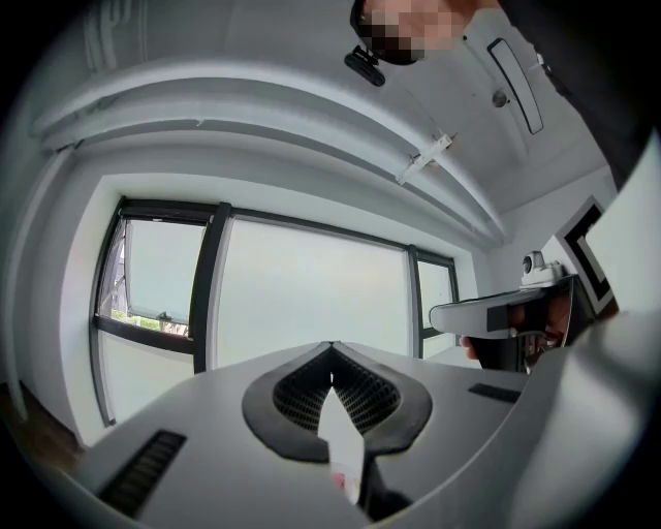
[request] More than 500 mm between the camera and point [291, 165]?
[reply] yep
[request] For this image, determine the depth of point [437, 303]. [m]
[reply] 1.487 m
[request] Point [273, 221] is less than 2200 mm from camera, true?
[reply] yep
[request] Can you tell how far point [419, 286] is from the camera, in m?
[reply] 1.341 m
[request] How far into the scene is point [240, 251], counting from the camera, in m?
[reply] 0.906 m
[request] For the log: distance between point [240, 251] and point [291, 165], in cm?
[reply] 61.1 cm
